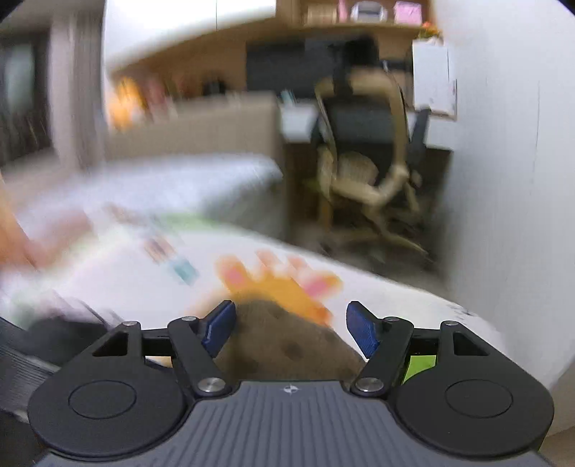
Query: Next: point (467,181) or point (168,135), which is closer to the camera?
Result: point (467,181)
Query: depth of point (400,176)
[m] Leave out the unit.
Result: 0.92
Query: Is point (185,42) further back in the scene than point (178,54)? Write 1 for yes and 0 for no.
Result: 0
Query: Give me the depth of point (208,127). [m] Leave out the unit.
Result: 1.34
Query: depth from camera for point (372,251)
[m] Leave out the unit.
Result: 1.39
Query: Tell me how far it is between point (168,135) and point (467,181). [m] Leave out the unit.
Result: 1.62
